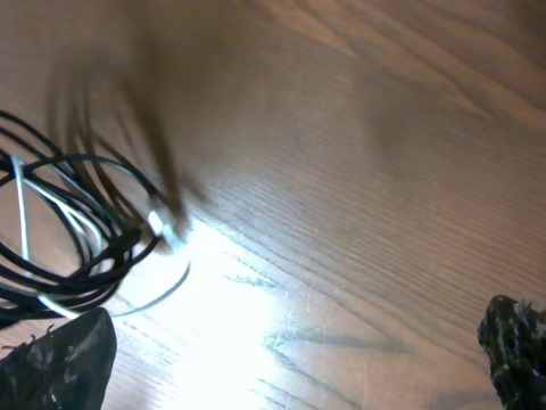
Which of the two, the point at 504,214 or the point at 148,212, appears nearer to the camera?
the point at 504,214

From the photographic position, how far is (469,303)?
27.3 cm

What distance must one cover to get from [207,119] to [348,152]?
110 mm

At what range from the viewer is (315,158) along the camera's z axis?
0.276 meters

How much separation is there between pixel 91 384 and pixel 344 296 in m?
0.219

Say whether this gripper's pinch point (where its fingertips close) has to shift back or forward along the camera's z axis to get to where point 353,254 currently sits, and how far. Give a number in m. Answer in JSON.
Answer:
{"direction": "forward", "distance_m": 0.185}

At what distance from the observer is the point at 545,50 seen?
0.247m

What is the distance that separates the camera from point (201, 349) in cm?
30.6

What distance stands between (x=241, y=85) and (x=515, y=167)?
209mm

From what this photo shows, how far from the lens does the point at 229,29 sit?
0.274m

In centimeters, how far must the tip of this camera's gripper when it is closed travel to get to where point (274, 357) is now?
22.1

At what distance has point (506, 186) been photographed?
26.0cm

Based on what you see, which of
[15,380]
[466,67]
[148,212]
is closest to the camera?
[15,380]

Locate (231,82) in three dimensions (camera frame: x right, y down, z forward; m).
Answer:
(-0.031, -0.092, 0.278)

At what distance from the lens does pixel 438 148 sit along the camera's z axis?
264mm

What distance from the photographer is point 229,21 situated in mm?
273

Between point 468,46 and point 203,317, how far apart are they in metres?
0.286

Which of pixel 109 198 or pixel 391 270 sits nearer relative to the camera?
pixel 391 270

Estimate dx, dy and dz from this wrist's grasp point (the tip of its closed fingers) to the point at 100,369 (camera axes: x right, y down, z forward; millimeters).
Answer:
(-48, 8, 1)

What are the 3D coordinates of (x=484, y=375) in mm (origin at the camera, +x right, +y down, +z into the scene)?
(163, 132, 277)

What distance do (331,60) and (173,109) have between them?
12.5 cm

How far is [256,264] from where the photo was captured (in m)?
0.291

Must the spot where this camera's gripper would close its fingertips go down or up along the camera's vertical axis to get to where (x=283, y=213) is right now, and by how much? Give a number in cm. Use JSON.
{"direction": "up", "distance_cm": 2.8}

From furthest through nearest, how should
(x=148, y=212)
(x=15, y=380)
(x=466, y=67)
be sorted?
(x=148, y=212), (x=466, y=67), (x=15, y=380)

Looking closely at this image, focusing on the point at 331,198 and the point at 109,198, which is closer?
the point at 331,198

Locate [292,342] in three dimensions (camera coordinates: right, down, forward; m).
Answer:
(0.016, 0.110, 0.295)

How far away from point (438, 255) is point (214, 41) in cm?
23.2
